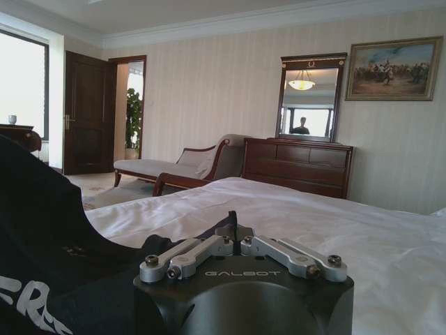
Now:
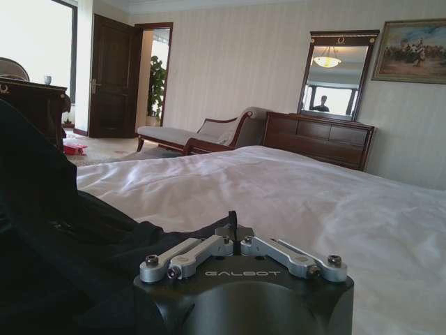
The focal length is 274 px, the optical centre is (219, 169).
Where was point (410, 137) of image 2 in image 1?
[390, 155]
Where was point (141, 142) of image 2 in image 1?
[118, 177]
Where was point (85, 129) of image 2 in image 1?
[59, 166]
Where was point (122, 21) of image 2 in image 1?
[95, 56]
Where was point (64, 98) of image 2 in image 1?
[30, 137]
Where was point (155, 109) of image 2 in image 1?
[134, 141]
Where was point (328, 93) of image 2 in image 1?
[307, 114]
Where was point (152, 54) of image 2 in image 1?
[129, 86]
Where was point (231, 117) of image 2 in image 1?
[209, 145]
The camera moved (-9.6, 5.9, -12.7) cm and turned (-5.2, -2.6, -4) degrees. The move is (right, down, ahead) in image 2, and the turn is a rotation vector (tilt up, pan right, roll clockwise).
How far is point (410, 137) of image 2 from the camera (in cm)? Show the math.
In image 1: (390, 155)
Lens distortion: small
With the camera's turn undone = (390, 155) rotated by (5.2, 2.6, 4) degrees = (411, 142)
Shift in y = 142 − 137 = 5 px, too small to triangulate
Estimated depth ≈ 287.4 cm
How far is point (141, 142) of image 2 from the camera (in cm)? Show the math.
In image 1: (118, 177)
Lens distortion: small
With the camera's turn undone = (118, 177) rotated by (5.2, 2.6, 4) degrees = (132, 146)
Shift in x = 132 − 141 = -9 px, too small to triangulate
Estimated depth ≈ 412.6 cm
